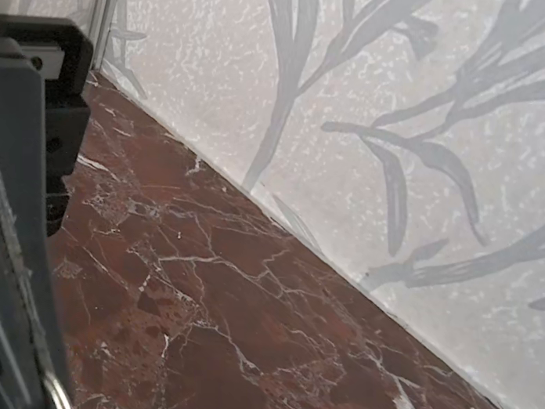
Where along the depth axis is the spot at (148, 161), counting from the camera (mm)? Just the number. 768
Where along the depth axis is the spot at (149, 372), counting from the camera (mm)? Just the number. 496
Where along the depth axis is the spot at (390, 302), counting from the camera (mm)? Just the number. 762
